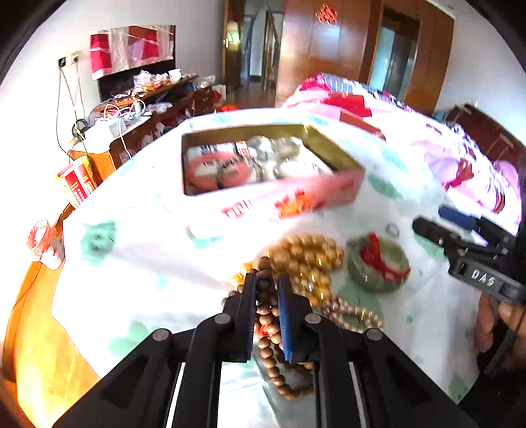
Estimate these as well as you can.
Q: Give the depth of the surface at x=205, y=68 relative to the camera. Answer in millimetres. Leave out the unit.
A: 1923
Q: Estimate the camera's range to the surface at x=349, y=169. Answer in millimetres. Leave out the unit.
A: 228
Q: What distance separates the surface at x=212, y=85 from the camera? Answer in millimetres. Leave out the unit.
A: 1589
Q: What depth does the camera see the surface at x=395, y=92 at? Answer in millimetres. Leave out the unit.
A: 2194
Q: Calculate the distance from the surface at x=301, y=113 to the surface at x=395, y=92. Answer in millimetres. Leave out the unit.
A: 3291
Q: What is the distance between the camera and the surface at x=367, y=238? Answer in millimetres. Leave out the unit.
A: 173
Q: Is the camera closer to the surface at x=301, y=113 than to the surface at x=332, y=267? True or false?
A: False.
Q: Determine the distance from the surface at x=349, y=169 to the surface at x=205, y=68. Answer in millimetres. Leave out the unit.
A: 2732
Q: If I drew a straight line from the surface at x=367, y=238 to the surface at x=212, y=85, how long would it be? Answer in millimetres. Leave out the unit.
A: 2086
